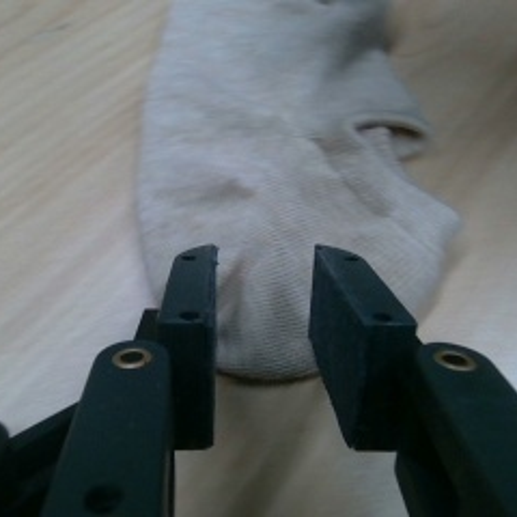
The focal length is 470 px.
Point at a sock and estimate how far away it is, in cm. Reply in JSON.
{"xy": [285, 121], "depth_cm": 13.9}
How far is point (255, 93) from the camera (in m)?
0.151
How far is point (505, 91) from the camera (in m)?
0.154
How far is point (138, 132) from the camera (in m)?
0.147
